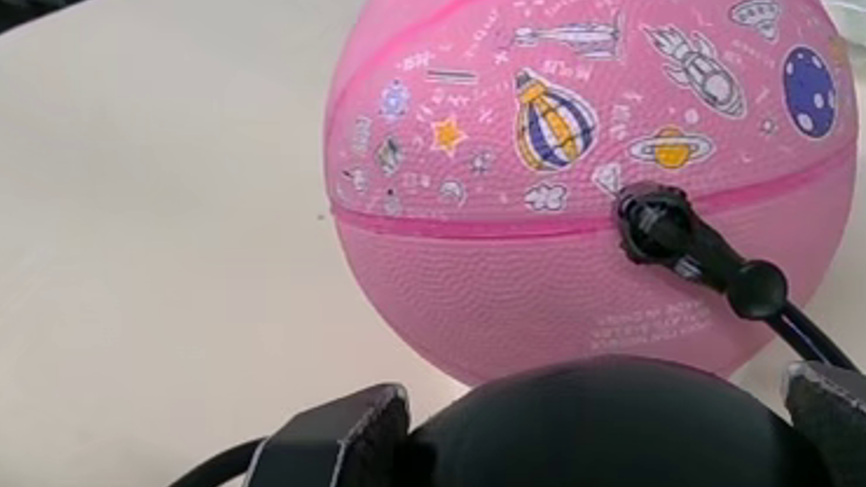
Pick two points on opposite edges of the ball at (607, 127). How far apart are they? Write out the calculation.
Actual size: about 16.8 cm
Edge pixels: (327, 138), (856, 118)
Size in the image = sqrt((856 - 327)^2 + (138 - 118)^2) = 529 px
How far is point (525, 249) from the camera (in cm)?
25.6
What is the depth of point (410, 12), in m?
0.270
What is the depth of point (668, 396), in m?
0.090
